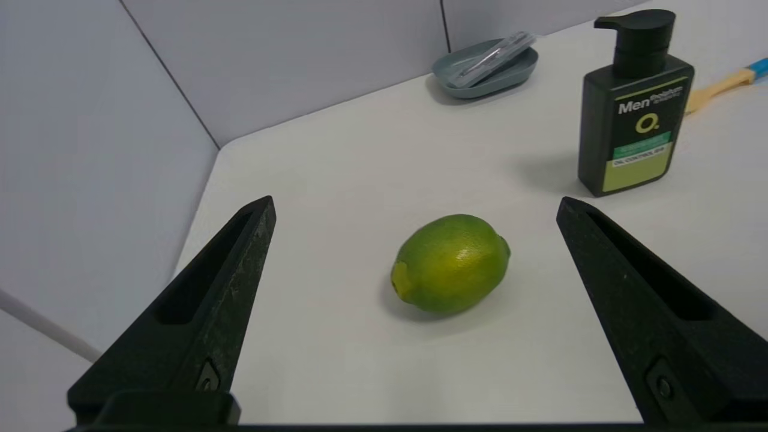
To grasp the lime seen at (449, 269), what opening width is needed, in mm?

76

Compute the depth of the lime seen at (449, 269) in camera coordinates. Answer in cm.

25.3

